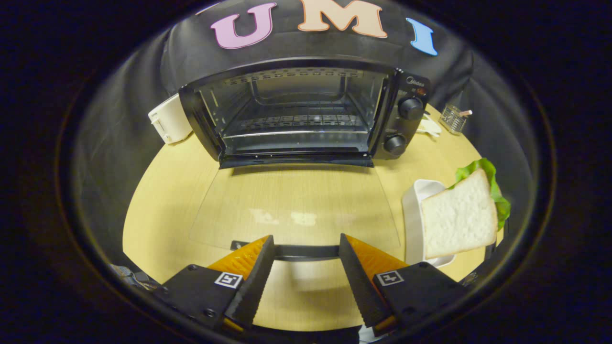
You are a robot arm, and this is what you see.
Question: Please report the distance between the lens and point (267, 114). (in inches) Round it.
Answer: 12 inches

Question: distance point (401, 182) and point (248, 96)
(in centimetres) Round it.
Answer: 39 centimetres

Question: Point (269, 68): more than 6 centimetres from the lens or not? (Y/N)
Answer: Y

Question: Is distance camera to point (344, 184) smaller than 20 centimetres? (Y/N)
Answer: N

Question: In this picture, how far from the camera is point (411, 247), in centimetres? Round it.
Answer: 15 centimetres

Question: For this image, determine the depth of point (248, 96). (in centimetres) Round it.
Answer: 30 centimetres

